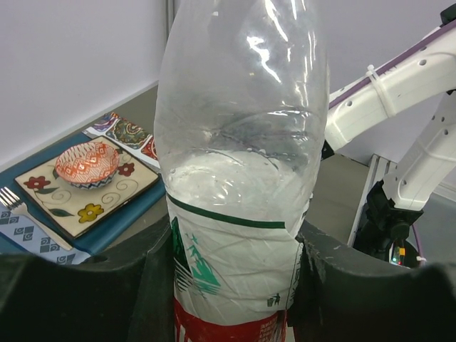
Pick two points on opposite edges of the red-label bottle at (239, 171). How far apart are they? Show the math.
Actual span ≈ 5.0 cm
Opposite edges: (161, 171), (318, 171)
Apparent span = 318 - 161 = 157 px
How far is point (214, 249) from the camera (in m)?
0.082
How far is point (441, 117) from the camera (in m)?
0.383
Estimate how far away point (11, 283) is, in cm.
3.6
